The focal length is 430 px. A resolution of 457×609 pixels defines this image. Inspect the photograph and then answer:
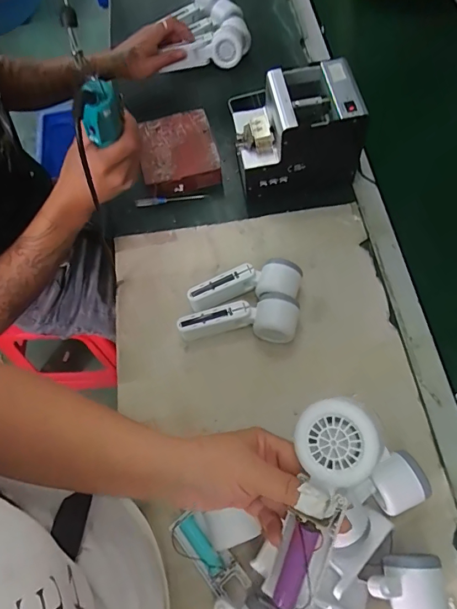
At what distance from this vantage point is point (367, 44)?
39.00 inches

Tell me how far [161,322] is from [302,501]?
37.9 cm

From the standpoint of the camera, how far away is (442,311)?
111.8 centimetres

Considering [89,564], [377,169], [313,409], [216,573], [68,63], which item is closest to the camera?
[313,409]

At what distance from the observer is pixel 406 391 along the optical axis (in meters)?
0.568

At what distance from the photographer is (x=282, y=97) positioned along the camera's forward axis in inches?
23.76

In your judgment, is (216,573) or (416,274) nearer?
(216,573)

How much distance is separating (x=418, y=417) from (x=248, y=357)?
236mm

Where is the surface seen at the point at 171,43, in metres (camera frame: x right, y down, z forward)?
(-0.102, -0.467, 0.767)

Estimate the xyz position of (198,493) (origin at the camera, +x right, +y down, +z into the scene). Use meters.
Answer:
(-0.022, 0.136, 0.307)

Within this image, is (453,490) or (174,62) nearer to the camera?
(453,490)

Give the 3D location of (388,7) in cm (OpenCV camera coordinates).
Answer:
(34.7, -64.3, 93.0)

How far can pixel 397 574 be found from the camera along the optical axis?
0.440 m

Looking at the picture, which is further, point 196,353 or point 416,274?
point 416,274

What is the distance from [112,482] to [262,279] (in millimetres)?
360

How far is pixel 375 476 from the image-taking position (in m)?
0.498

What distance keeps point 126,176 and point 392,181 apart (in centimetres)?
89.6

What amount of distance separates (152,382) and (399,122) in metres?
0.948

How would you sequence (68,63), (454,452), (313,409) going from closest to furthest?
(313,409), (454,452), (68,63)

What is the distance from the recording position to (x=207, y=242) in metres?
0.686

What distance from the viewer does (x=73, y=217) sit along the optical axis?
0.564 metres

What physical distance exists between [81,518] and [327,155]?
1.843ft

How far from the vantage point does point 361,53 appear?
100.7 centimetres
